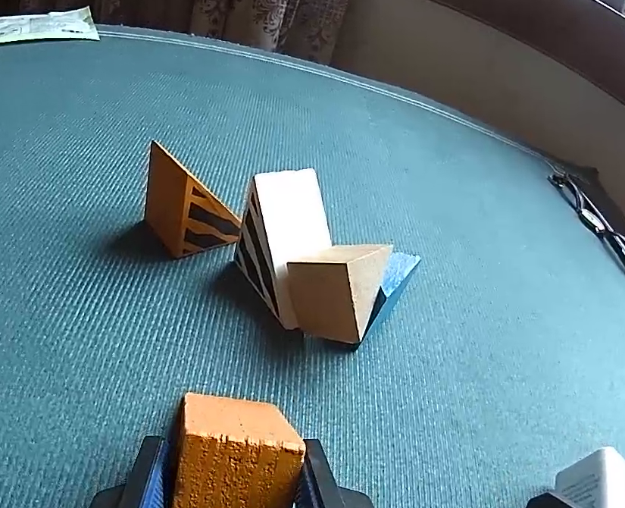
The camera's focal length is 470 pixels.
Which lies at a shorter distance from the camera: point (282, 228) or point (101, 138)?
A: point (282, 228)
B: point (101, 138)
A: point (282, 228)
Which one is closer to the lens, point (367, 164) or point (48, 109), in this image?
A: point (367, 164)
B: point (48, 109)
B: point (48, 109)
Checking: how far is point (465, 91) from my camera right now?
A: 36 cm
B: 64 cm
B: 64 cm
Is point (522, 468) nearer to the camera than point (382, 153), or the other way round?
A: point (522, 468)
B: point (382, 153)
A: point (522, 468)
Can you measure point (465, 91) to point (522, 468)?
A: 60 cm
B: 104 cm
A: 60 cm
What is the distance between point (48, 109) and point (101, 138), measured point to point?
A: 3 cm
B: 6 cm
B: 6 cm
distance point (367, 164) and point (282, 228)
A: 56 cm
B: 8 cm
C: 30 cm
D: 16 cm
D: 16 cm
